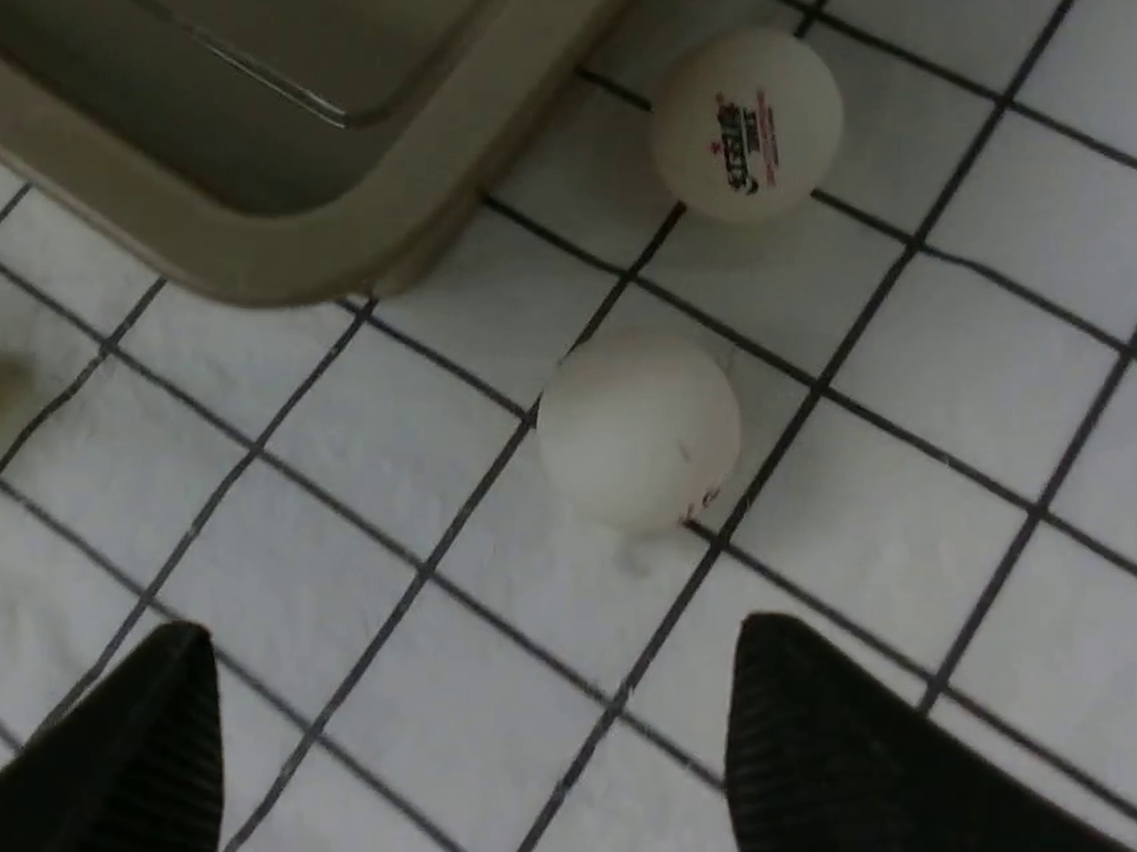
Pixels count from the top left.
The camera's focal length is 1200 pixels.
**How far should the jaws open to grab the plain ball at (641, 429)?**
Approx. 4.3 cm

**Estimate the real-world distance between the plain ball at (641, 429) and the red-printed ball at (748, 125).**
Approx. 6.9 cm

**How far from the camera would you say the plain ball at (641, 429) is?**
Approx. 24.1 cm

**What's the distance to the red-printed ball at (748, 125) from the camera position?**
Approx. 25.2 cm

